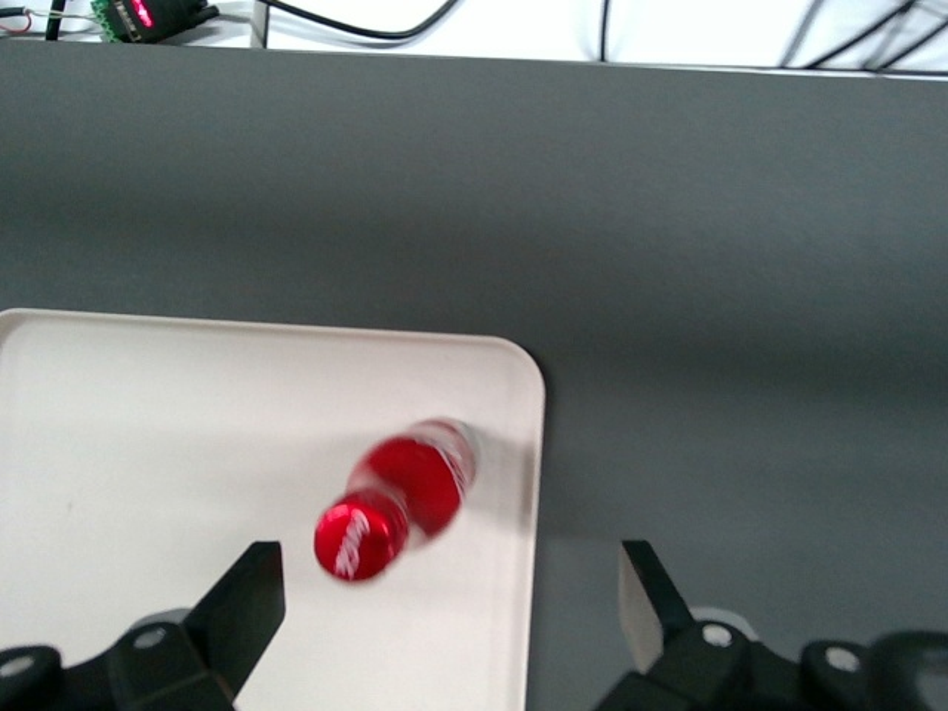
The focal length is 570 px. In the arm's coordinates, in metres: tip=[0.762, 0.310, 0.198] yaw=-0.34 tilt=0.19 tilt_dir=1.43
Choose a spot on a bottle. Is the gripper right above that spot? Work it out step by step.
Bottle: at (400, 502)
Where the gripper would land: (481, 458)
Error right in the picture ≈ -0.025 m
Error up in the picture ≈ 0.000 m
Picture right, in the arm's axes = (cos(yaw), sin(yaw)) = (cos(-0.34), sin(-0.34)) = (0.943, -0.333)
Picture up, in the arm's axes = (-sin(yaw), cos(yaw)) = (0.333, 0.943)
Move = error right × picture right + error up × picture up = -0.025 × (0.943, -0.333) + 0.000 × (0.333, 0.943) = (-0.024, 0.008) m
Goal = tip + move = (0.762, 0.310) + (-0.024, 0.008) = (0.738, 0.318) m
Length of the move = √((-0.024)² + 0.008²) = 0.025 m
Lined up (within 0.02 m)? 0.025 ≥ 0.02, so no
